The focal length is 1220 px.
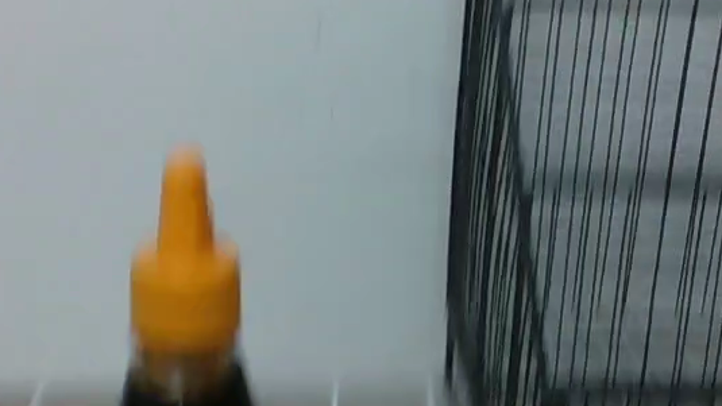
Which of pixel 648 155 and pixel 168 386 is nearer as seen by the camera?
pixel 168 386

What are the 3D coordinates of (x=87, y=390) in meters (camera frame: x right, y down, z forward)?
(-0.126, 0.086, 0.556)

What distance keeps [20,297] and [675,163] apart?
306mm

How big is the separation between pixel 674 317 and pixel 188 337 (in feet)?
1.182

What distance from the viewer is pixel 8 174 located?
528mm

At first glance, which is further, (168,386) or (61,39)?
(61,39)

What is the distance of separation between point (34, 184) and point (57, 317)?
0.211 feet

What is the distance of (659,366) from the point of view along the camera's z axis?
1.961 feet

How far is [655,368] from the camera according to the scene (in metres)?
0.598

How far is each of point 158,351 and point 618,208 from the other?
33.0 cm

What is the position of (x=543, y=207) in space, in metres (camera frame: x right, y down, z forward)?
(0.084, 0.002, 0.563)

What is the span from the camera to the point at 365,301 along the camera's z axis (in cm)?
56.5

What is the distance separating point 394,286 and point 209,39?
0.141m

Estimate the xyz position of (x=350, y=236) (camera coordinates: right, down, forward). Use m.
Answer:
(-0.005, 0.015, 0.554)

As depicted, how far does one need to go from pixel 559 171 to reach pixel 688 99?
0.067 m

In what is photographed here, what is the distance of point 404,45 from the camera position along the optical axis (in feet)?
1.729

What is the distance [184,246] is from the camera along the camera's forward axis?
0.290 metres

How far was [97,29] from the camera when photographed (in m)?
0.511

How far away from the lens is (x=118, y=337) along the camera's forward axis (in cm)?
55.8

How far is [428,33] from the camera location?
0.526 metres
